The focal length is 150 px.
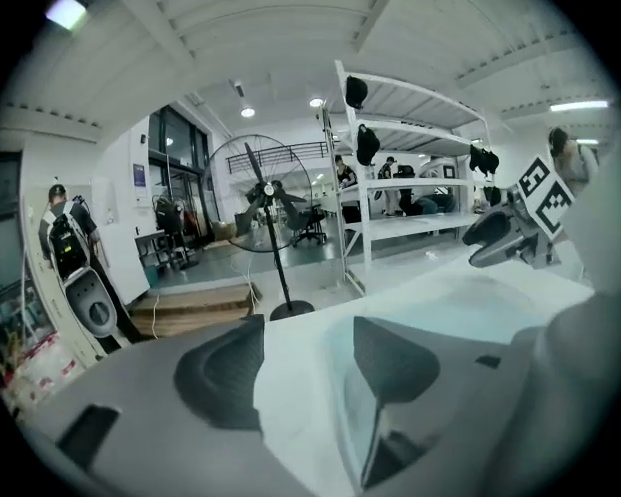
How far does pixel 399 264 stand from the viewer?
151.1 centimetres

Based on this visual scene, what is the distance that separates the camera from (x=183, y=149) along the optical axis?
3312 millimetres

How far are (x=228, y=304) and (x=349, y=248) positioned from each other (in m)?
1.313

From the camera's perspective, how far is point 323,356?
0.536 feet

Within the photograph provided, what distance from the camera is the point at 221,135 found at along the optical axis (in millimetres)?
5146

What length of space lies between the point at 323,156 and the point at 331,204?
539.1cm

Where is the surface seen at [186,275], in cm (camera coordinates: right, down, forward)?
(-190.7, 42.2, 192.9)

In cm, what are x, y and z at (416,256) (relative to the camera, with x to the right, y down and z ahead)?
(127.6, 10.0, 160.3)

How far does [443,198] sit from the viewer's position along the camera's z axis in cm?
171.5

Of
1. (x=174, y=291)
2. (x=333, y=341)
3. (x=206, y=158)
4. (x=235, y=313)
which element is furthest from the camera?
(x=206, y=158)

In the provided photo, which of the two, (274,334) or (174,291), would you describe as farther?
(174,291)

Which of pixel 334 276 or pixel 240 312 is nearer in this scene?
pixel 240 312

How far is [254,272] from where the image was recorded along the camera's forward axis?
170.2 cm

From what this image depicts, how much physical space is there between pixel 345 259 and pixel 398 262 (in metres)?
0.605

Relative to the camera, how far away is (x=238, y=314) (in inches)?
49.64

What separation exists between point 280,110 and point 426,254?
6.772 meters

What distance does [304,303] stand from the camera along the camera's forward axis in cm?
139.2

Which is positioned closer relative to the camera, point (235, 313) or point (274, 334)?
point (274, 334)

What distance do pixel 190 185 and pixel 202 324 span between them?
4.569 meters

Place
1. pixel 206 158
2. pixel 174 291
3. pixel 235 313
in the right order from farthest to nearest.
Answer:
pixel 206 158
pixel 174 291
pixel 235 313

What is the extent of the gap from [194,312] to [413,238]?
3085mm

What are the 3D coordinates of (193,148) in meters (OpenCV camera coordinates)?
(-4.004, -3.414, 3.805)

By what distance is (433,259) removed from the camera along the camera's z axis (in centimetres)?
145.2
